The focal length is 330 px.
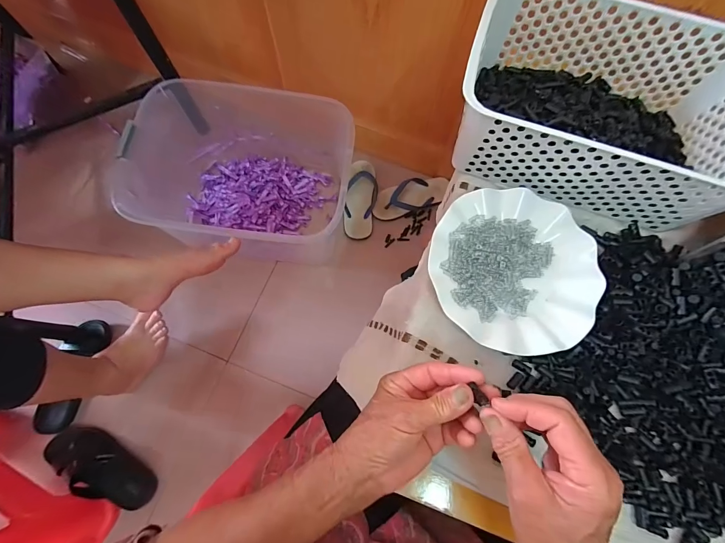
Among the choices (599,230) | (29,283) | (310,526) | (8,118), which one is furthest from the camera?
(8,118)

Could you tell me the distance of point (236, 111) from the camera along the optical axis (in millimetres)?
984

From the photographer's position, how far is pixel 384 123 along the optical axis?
826mm

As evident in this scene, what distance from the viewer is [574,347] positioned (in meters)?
0.339

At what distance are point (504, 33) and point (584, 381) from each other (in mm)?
421

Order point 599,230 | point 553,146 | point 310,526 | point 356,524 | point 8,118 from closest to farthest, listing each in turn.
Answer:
point 310,526 < point 553,146 < point 356,524 < point 599,230 < point 8,118

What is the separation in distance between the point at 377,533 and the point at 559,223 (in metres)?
0.397

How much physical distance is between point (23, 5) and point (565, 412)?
4.773 feet

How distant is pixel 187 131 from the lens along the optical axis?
2.983 ft

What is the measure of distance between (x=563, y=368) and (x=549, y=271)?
10.5cm

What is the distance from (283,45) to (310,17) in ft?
0.337

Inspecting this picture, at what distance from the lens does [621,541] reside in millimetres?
307

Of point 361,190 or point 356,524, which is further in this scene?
point 361,190

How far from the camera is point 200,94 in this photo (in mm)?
880

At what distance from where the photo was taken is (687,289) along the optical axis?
0.330 meters

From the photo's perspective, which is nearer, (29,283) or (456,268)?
(456,268)

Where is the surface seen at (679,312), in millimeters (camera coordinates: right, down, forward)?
(318, 41, 333)

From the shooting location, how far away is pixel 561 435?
227mm

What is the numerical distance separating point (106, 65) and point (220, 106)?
0.412 metres

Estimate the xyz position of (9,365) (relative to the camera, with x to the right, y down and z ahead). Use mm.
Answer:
(-635, 169, 598)

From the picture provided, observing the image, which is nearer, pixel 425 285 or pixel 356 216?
pixel 425 285

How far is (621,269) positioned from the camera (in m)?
0.361

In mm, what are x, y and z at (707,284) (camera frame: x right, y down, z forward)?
(339, 12, 326)
